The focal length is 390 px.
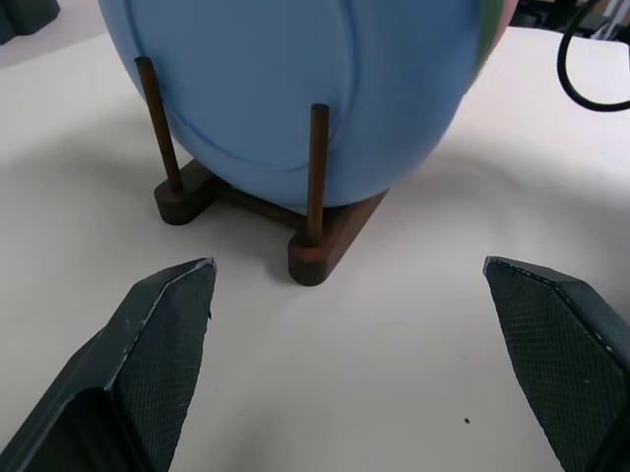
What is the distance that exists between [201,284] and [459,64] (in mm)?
119

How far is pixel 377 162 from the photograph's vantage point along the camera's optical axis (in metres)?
0.17

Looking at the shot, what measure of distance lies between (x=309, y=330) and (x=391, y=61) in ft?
0.41

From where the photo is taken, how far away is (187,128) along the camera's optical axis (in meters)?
0.21

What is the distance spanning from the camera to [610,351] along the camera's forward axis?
60 millimetres

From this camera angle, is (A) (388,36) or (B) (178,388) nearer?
(B) (178,388)

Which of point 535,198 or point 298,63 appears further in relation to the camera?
point 535,198

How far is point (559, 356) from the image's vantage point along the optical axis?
71mm

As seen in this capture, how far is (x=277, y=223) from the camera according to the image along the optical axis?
24.4cm

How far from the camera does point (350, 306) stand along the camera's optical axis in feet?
0.66

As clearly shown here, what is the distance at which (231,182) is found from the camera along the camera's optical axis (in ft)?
0.74

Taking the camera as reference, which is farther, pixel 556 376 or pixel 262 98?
pixel 262 98

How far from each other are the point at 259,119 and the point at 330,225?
2.75 inches

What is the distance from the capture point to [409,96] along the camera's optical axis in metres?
0.14

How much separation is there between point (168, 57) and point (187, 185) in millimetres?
82

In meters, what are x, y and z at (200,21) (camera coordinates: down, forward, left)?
(-0.090, 0.159, 0.048)

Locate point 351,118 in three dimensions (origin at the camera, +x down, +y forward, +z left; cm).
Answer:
(-4.7, 15.4, -1.4)

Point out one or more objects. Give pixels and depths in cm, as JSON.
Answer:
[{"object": "wooden dish rack", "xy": [321, 247], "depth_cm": 20.5}, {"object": "blue plate", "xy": [296, 88], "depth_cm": 15.6}]
